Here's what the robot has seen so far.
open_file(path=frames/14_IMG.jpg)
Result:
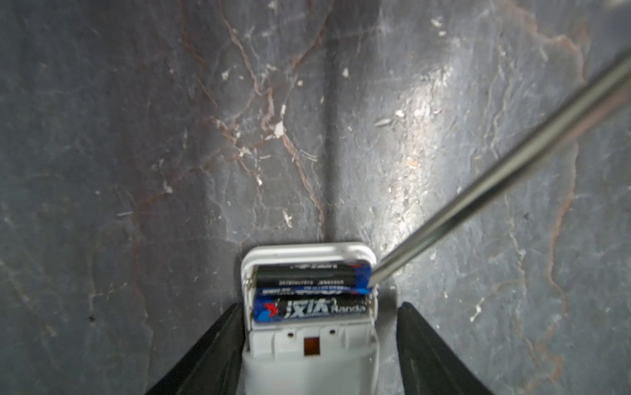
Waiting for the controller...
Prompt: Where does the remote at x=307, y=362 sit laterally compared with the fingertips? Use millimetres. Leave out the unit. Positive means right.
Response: -4

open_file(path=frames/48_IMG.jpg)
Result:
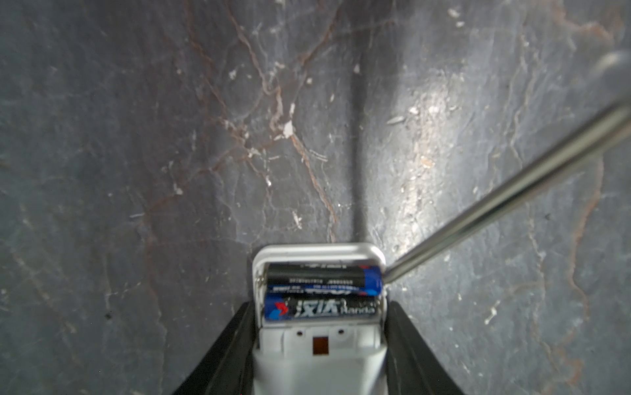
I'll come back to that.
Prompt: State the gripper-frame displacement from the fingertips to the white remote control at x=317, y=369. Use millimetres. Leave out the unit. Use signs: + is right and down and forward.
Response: [0, 5, -16]

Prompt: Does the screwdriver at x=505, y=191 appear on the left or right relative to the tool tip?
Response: right

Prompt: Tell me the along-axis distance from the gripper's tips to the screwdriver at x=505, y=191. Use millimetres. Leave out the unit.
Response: 18

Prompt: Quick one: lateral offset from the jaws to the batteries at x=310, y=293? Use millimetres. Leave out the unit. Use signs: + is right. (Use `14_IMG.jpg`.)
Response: -2

